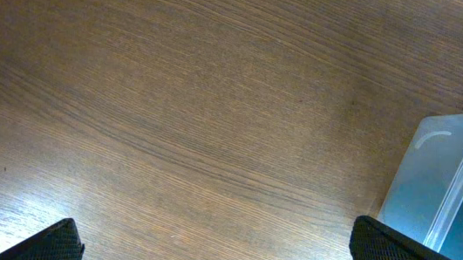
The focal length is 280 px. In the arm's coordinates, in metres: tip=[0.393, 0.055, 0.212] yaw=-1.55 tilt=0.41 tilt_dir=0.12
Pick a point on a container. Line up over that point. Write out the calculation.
Container: pixel (439, 205)
Where the gripper would land: (225, 153)
Error right in the image ~ 0.163 m
Error up in the image ~ -0.023 m
Image right, in the arm's axes = (cos(yaw), sin(yaw)) = (cos(-1.55), sin(-1.55)) = (0.021, -1.000)
Image up, in the arm's axes = (-sin(yaw), cos(yaw)) = (1.000, 0.021)
Move = error right * image right + error up * image up = 0.163 * (0.021, -1.000) + (-0.023) * (1.000, 0.021) = (-0.020, -0.163) m
New position = tip + move = (0.393, 0.055) + (-0.020, -0.163) = (0.373, -0.108) m
Length of the move = sqrt((-0.020)**2 + (-0.163)**2) = 0.164 m
Lined up already (within 0.02 m)? 0.164 >= 0.02, so no
